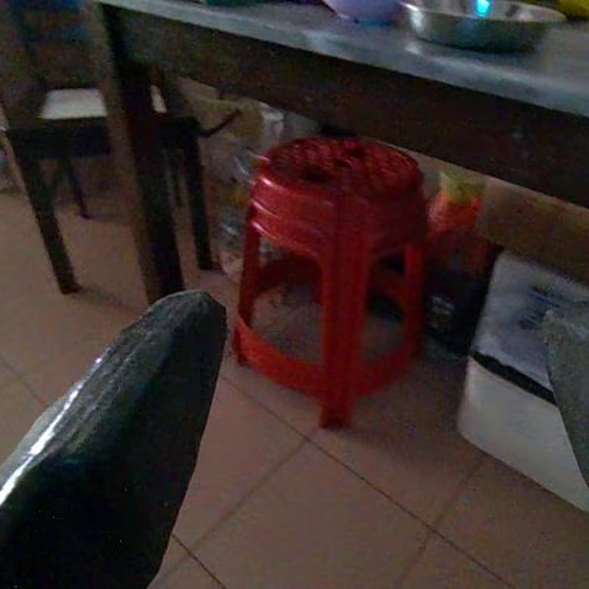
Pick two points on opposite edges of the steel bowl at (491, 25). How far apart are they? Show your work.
Real size ≈ 12.8 cm
Edges: (410, 25), (552, 25)
Size in pixels = 552 − 410 = 142 px
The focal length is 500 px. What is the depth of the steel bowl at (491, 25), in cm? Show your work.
Distance = focal length × real size ÷ size in pixels = 500 × 12.8 ÷ 142 = 45.1 cm
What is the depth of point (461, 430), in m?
0.956
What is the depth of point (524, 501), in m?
0.878
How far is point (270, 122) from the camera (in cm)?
123.9
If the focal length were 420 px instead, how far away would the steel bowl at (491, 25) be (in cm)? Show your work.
Distance = focal length × real size ÷ size in pixels = 420 × 12.8 ÷ 142 = 37.9 cm
